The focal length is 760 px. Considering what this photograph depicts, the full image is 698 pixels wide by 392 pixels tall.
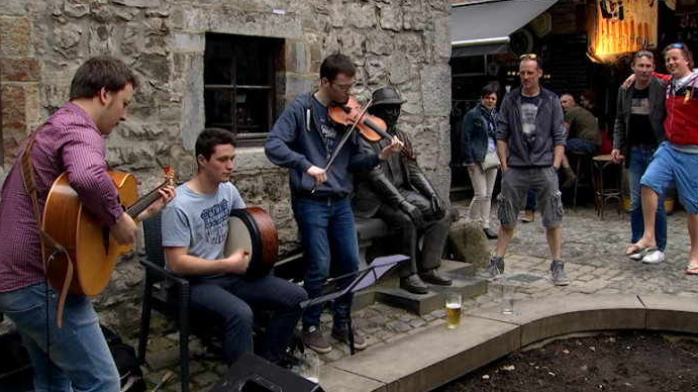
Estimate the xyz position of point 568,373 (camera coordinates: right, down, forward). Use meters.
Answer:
(1.31, 1.06, 4.52)

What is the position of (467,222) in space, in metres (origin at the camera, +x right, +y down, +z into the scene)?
(1.06, 0.24, 6.76)

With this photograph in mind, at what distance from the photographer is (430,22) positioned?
6.91 m

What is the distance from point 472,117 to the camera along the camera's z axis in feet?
28.6

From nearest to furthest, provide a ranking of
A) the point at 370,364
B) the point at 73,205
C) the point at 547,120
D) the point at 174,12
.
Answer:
the point at 73,205
the point at 370,364
the point at 174,12
the point at 547,120

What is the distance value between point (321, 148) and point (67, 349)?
226 cm

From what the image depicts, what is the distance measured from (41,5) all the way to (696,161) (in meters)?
5.29

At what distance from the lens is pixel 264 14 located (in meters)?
5.52

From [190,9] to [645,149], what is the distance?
14.7ft

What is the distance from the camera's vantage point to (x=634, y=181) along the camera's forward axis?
7242 mm

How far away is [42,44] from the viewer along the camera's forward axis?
14.4 feet

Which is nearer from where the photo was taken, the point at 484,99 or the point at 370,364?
the point at 370,364

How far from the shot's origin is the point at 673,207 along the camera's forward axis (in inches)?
414

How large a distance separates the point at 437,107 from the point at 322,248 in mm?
2781

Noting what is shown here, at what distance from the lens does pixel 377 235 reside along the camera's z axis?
5657 millimetres

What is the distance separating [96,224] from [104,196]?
0.19m

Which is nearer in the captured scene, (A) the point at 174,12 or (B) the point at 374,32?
(A) the point at 174,12

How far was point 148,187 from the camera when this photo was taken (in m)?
4.94

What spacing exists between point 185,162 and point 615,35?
7.94 m

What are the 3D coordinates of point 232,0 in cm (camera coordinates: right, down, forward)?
(-82, -137, 531)

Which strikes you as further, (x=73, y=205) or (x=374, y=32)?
(x=374, y=32)

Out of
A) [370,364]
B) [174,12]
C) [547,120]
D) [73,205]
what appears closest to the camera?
[73,205]

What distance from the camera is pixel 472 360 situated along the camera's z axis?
4.47m
